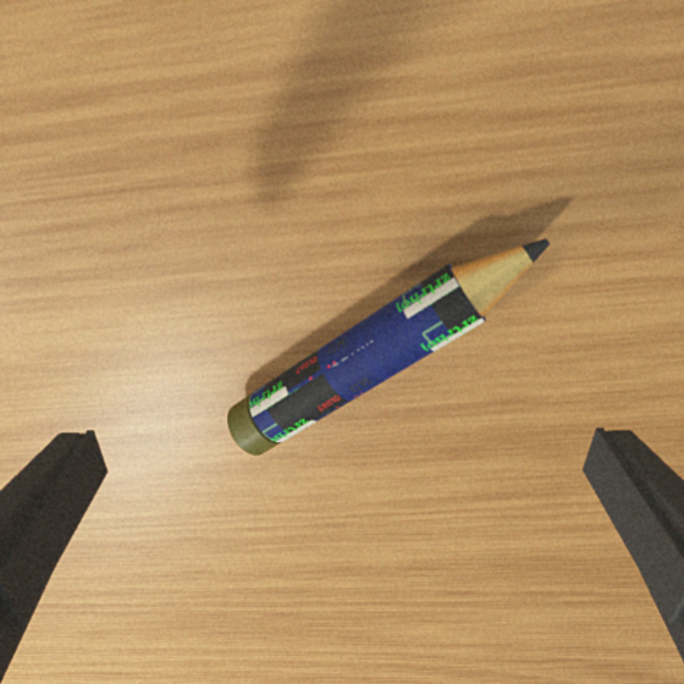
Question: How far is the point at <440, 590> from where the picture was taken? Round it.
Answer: 21 centimetres

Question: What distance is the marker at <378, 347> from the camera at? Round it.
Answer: 13 centimetres

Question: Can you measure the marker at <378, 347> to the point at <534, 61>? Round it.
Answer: 8 centimetres

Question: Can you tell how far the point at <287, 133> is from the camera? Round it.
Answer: 13 centimetres

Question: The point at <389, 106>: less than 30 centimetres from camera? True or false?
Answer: true

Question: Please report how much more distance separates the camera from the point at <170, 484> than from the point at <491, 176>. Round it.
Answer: 6 centimetres

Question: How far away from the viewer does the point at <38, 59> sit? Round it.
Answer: 12 centimetres

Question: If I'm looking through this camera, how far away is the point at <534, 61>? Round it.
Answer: 11 centimetres

